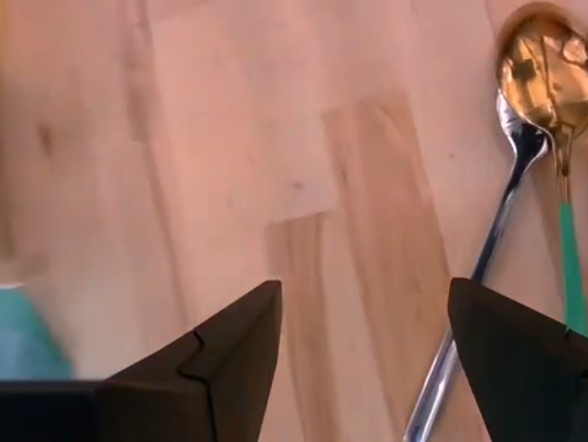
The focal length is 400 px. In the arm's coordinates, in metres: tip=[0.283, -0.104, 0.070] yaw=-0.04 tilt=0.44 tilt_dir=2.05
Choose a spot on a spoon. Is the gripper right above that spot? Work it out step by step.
Spoon: pixel (529, 140)
Going straight down, the gripper lands at: (391, 270)
Error right in the image ≈ 0.060 m
Error up in the image ≈ 0.057 m
Image right, in the arm's axes = (cos(yaw), sin(yaw)) = (cos(-0.04), sin(-0.04)) = (0.999, -0.040)
Image up, in the arm's axes = (-sin(yaw), cos(yaw)) = (0.040, 0.999)
Move = error right · image right + error up · image up = 0.060 · (0.999, -0.040) + 0.057 · (0.040, 0.999) = (0.062, 0.055) m
Goal = tip + move = (0.283, -0.104) + (0.062, 0.055) = (0.345, -0.049) m
Length of the move = √(0.062² + 0.055²) = 0.083 m
Lined up (within 0.02 m)? 0.083 ≥ 0.02, so no
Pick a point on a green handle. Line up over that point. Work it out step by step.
Green handle: pixel (576, 314)
Going straight down, the gripper lands at: (391, 270)
Error right in the image ≈ 0.078 m
Error up in the image ≈ -0.016 m
Image right, in the arm's axes = (cos(yaw), sin(yaw)) = (cos(-0.04), sin(-0.04)) = (0.999, -0.040)
Image up, in the arm's axes = (-sin(yaw), cos(yaw)) = (0.040, 0.999)
Move = error right · image right + error up · image up = 0.078 · (0.999, -0.040) + (-0.016) · (0.040, 0.999) = (0.077, -0.019) m
Goal = tip + move = (0.283, -0.104) + (0.077, -0.019) = (0.360, -0.123) m
Length of the move = √(0.077² + (-0.019)²) = 0.079 m
Lined up already (within 0.02 m)? 0.079 ≥ 0.02, so no
